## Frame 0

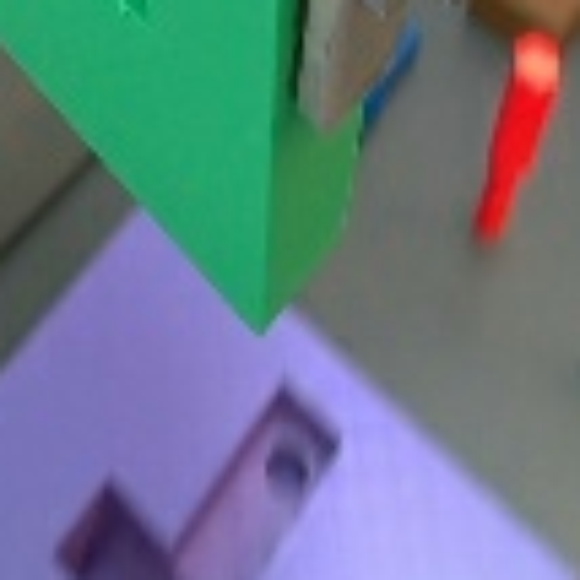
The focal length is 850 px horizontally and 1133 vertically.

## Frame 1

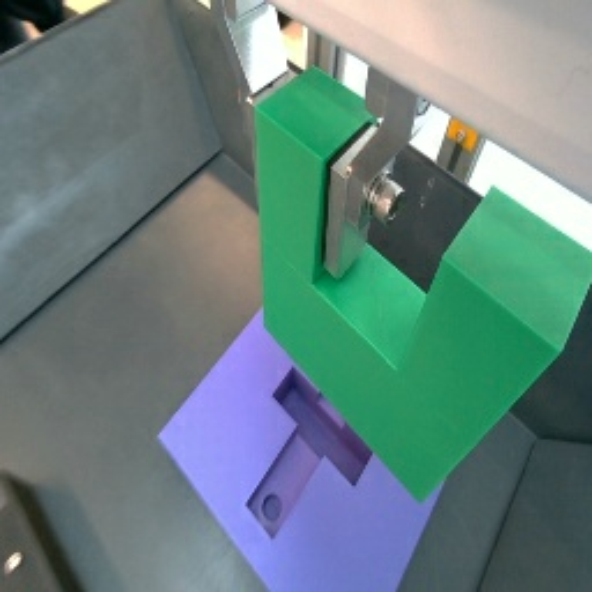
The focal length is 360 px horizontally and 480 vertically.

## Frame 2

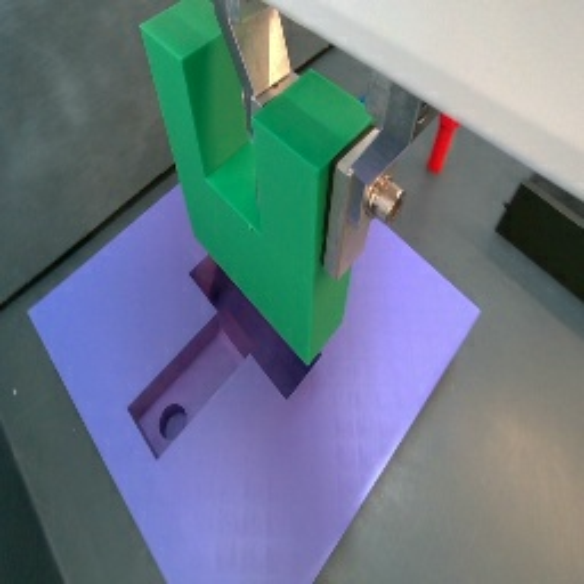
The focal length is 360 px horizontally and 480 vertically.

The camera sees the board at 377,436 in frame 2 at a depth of 0.22 meters.
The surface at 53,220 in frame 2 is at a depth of 0.33 meters.
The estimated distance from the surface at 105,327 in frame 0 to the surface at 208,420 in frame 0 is 0.06 meters.
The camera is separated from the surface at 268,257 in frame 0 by 0.18 meters.
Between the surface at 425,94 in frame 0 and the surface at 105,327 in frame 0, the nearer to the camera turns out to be the surface at 105,327 in frame 0.
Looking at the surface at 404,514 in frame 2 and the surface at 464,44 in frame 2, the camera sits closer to the surface at 464,44 in frame 2.
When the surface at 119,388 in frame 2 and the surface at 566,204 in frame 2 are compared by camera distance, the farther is the surface at 566,204 in frame 2.
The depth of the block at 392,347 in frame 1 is 0.13 meters.
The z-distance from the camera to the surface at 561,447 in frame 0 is 0.44 meters.
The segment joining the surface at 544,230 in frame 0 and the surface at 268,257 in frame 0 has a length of 0.35 meters.
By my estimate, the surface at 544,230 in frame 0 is 0.49 meters from the camera.
